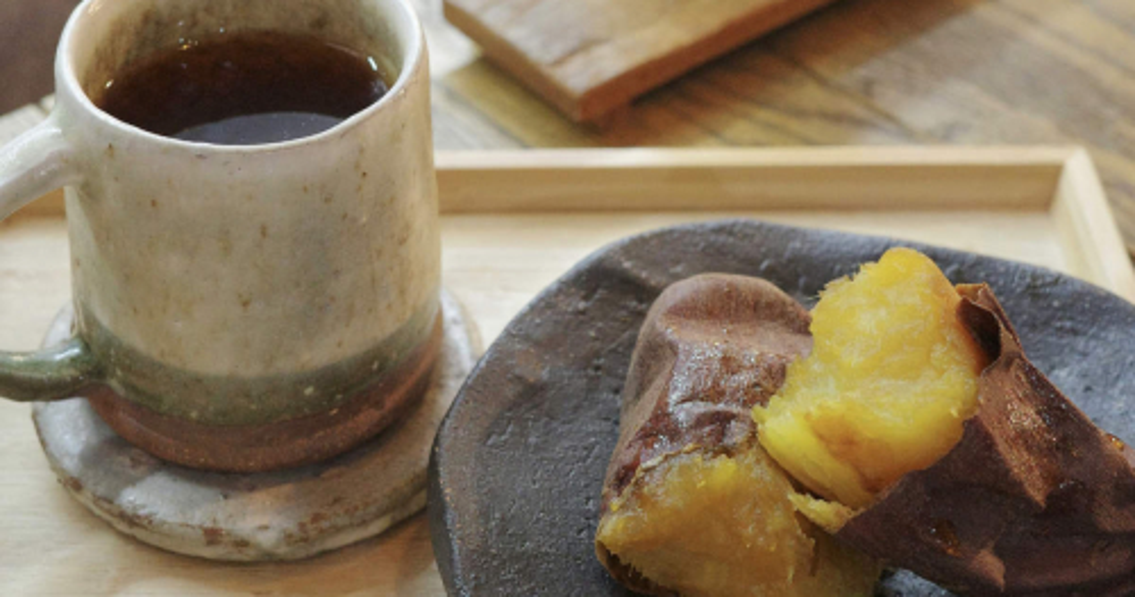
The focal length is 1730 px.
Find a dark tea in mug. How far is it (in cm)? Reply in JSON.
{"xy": [244, 89], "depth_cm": 41.4}
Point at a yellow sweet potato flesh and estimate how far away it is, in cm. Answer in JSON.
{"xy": [875, 382], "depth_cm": 36.6}
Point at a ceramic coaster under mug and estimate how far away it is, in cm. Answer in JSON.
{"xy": [255, 498], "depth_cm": 41.2}
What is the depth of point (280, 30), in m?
0.420
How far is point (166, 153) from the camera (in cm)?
36.2
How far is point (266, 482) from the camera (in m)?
0.416
